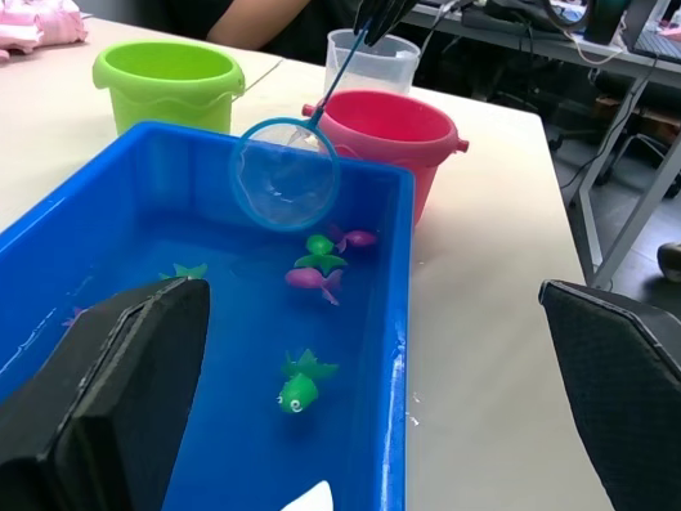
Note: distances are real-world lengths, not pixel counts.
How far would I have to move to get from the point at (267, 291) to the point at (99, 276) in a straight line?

A string stretched from the point at (267, 291) to the point at (99, 276) would measure 0.099m.

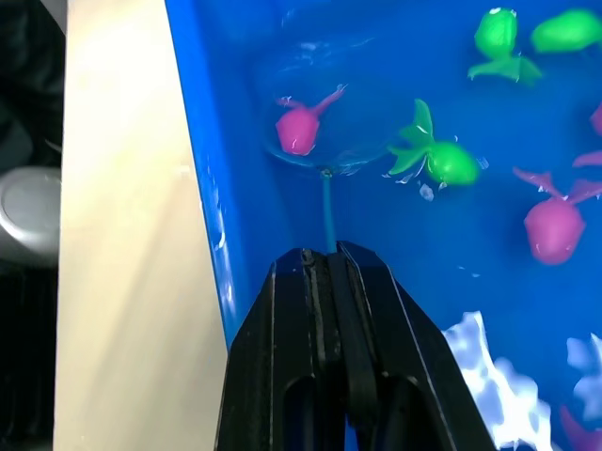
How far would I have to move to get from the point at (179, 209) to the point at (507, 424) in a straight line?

A string stretched from the point at (179, 209) to the point at (507, 424) would measure 0.176m.

